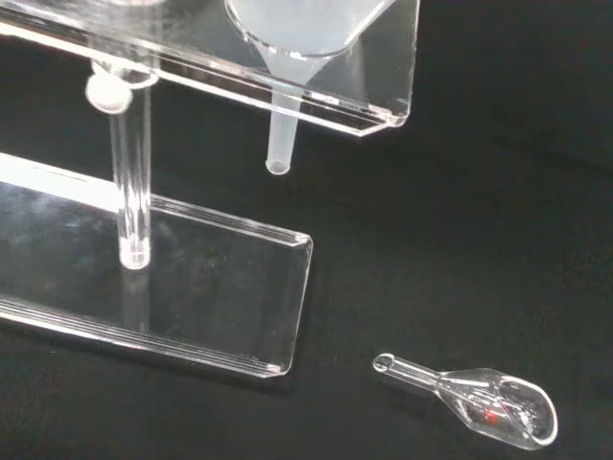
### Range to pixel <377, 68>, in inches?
Depth: 7.3 in.

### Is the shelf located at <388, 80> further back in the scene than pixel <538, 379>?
No.

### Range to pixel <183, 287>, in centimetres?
33.5 cm, roughly.

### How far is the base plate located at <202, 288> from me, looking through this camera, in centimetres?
About 33.7 cm from the camera.

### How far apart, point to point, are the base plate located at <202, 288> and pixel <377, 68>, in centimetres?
19.3 cm

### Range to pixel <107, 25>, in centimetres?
Looks like 17.1 cm.

